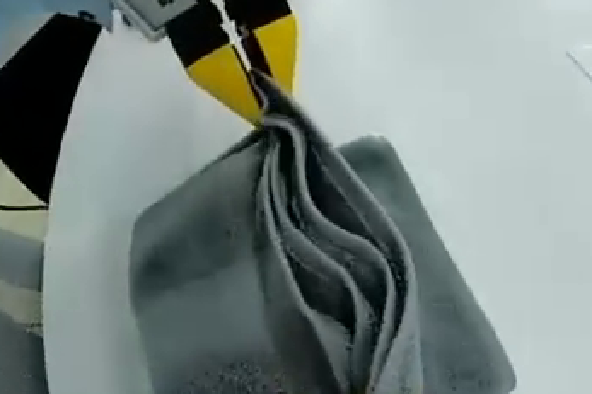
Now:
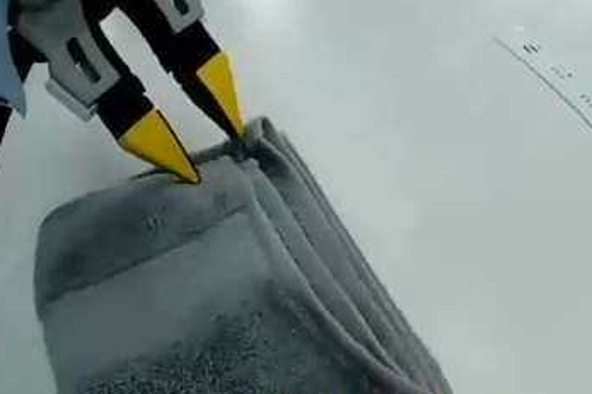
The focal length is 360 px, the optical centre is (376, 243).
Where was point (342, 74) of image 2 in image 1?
[426, 83]
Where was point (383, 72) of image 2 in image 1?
[465, 84]
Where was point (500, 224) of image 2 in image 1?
[566, 246]
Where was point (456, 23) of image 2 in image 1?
[530, 35]
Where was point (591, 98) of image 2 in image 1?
out of view
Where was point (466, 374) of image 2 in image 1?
[526, 377]
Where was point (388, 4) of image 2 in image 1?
[464, 8]
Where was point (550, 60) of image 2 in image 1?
out of view
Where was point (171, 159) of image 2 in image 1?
moved
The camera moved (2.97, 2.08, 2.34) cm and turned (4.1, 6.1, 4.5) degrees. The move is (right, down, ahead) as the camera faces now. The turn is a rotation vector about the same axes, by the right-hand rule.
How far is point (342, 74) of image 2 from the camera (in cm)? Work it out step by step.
Same point in image 1: (426, 83)
Lens distortion: too large to triangulate
Depth by eye ≈ 26.9 cm
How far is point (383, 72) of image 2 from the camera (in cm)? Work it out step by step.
Same point in image 1: (465, 84)
Lens distortion: too large to triangulate
Depth by eye ≈ 27.3 cm
